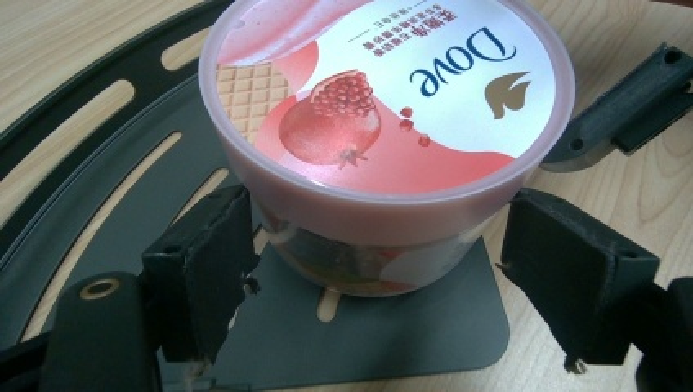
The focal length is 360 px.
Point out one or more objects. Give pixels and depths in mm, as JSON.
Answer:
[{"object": "tub", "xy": [368, 123], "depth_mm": 74}]

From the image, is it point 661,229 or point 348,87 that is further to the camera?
point 661,229

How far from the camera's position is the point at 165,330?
69 millimetres

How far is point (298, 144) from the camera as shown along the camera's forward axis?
72mm

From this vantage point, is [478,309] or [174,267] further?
[478,309]

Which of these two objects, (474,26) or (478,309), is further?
(478,309)

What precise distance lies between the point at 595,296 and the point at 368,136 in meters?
0.05

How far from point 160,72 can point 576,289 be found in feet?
0.71

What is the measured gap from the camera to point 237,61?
84 millimetres

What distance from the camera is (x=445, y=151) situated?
71 millimetres

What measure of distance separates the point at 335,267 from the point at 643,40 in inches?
9.88

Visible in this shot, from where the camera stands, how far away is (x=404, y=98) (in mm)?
78

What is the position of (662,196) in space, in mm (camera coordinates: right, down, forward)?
(146, 0, 163)

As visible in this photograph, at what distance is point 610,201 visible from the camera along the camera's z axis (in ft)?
0.54

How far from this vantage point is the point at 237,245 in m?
0.08

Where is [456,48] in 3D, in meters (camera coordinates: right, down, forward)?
(0.027, -0.036, 0.086)

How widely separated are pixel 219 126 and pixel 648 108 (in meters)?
0.10

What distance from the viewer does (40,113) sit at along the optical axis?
0.16m
